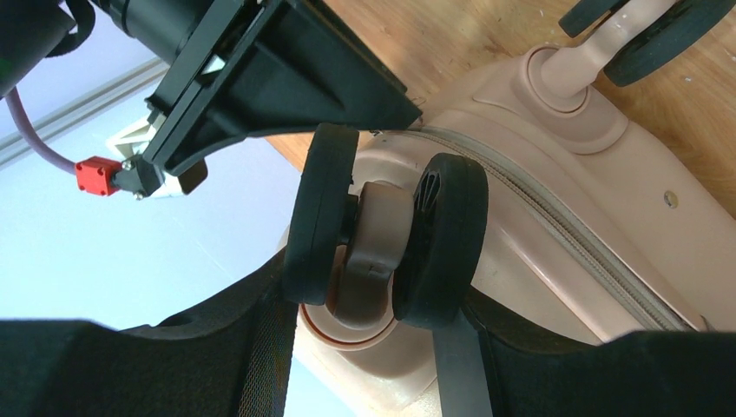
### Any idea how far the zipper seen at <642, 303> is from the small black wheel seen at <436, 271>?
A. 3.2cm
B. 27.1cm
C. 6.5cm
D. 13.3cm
D.

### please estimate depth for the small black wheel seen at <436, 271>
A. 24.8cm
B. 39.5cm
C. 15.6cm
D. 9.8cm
D.

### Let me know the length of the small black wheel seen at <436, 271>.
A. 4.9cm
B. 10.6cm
A.

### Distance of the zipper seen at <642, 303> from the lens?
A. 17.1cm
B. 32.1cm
A.

